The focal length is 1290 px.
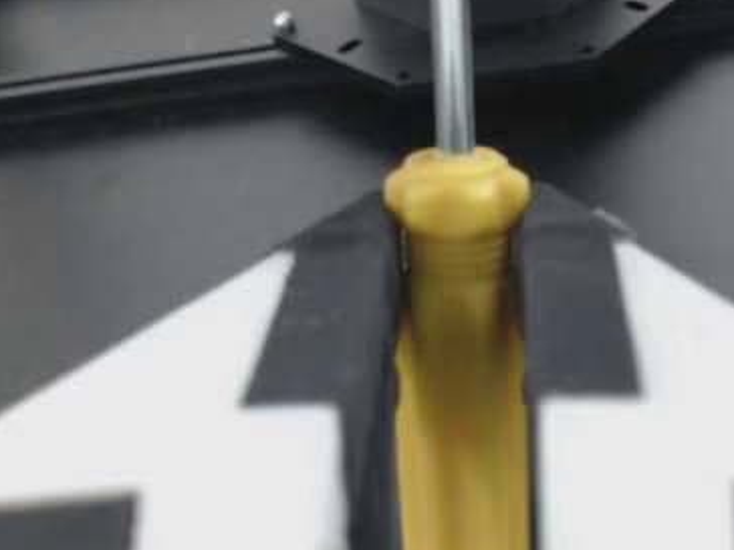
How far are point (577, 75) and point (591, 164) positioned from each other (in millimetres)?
55

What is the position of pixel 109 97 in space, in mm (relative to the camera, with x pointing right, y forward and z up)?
(-120, 608, 83)

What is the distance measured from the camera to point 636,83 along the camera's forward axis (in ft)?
1.833

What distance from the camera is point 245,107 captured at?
0.597 meters

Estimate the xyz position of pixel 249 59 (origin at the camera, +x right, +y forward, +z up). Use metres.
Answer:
(-0.054, 0.594, 0.100)

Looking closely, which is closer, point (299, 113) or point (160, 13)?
point (299, 113)

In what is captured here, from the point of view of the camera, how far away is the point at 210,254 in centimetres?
51.0

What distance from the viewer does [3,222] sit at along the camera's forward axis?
553 millimetres

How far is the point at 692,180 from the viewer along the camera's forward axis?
49.6 centimetres

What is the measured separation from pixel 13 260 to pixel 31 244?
0.011m

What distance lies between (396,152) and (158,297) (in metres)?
0.122

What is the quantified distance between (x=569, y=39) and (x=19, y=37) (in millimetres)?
307

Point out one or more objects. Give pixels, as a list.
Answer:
- yellow handle [460, 393]

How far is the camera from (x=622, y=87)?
55.8 cm

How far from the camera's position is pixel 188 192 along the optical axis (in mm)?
548

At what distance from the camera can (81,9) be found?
0.704 metres
